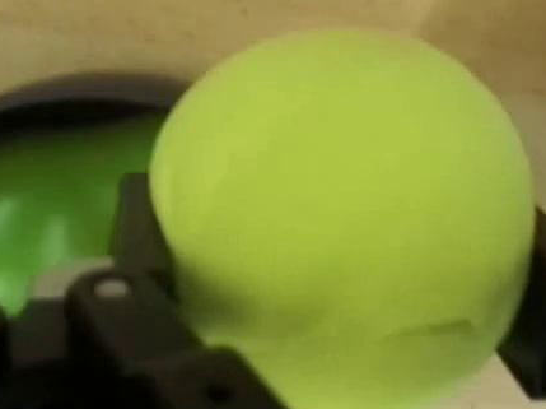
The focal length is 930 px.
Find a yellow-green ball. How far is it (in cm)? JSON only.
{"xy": [343, 173], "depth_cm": 13.9}
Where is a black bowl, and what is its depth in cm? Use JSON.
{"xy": [82, 100], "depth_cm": 26.4}
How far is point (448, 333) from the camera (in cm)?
13.7
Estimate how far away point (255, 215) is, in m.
0.14
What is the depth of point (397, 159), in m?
0.14
